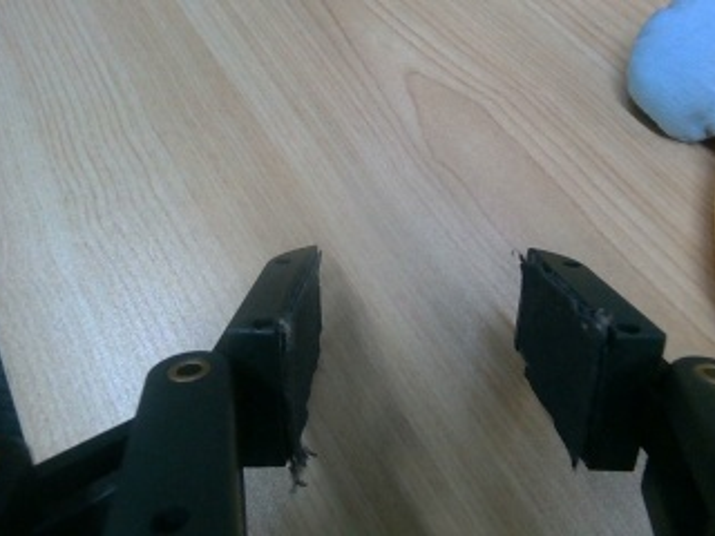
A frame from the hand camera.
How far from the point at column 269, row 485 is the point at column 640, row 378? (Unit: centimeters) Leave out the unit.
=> 7.1
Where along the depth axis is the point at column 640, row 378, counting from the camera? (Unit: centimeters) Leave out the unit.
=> 6.7
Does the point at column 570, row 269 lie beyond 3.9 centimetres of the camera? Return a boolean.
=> true
